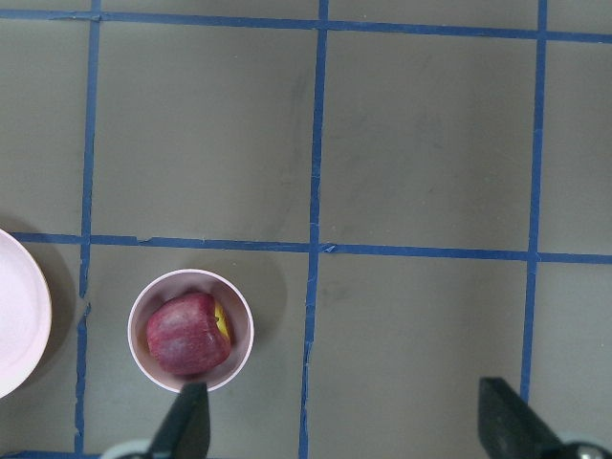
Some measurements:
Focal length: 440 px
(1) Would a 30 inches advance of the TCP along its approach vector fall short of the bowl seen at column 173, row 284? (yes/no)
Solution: no
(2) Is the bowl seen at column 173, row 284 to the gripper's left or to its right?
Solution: left
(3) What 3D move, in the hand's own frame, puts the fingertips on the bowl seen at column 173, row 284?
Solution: left by 5.9 inches / down by 1.0 inches / forward by 11.2 inches
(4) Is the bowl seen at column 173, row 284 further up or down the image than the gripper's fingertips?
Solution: up
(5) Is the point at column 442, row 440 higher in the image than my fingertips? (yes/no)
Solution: no
